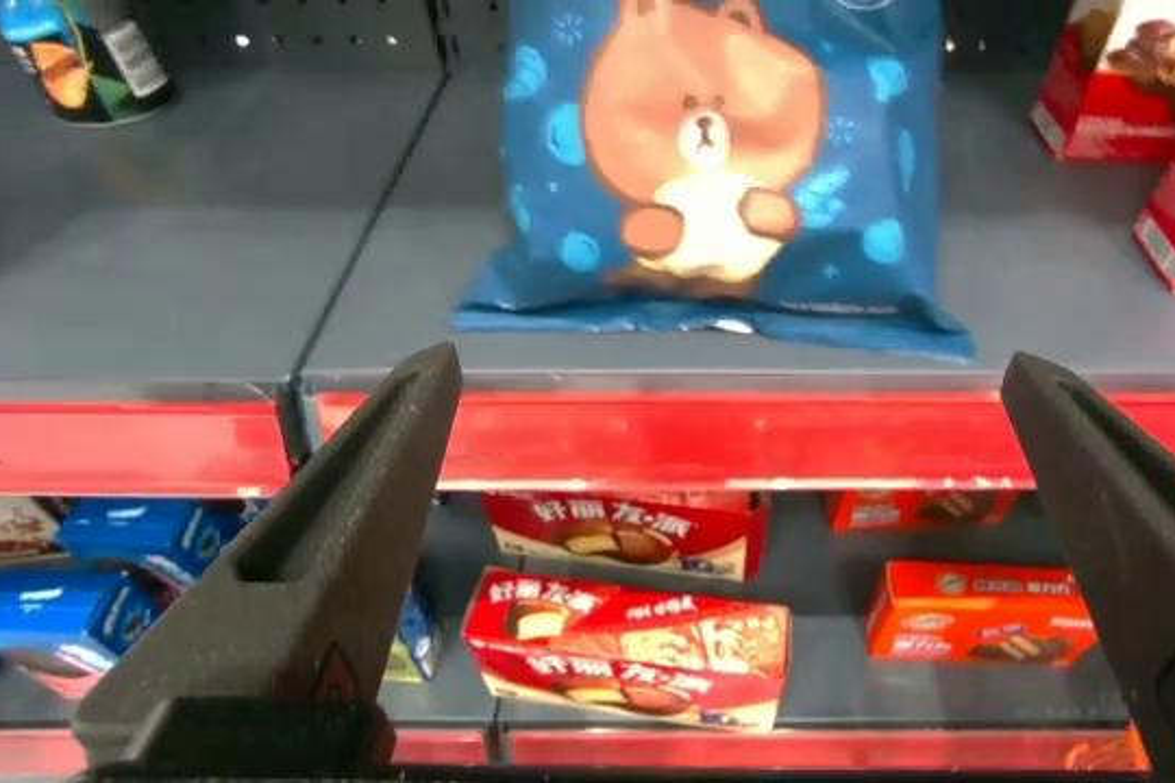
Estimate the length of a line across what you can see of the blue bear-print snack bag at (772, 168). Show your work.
True size ≈ 14.6 cm
Opposite edges: (504, 154), (936, 178)
Size in the image = √((936 - 504)² + (178 - 154)²) = 433 px
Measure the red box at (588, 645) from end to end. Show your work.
True size ≈ 22.1 cm
Opposite edges: (463, 629), (787, 672)
Size in the image = √((787 - 463)² + (672 - 629)²) = 327 px
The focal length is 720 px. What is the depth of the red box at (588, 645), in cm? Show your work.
Depth = focal length · true size / size in the image = 720 · 22.1 / 327 = 48.7 cm
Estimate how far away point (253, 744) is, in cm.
6.0
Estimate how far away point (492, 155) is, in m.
0.355
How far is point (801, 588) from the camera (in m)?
0.595
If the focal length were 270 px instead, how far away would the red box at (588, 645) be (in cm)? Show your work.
Depth = focal length · true size / size in the image = 270 · 22.1 / 327 = 18.2 cm
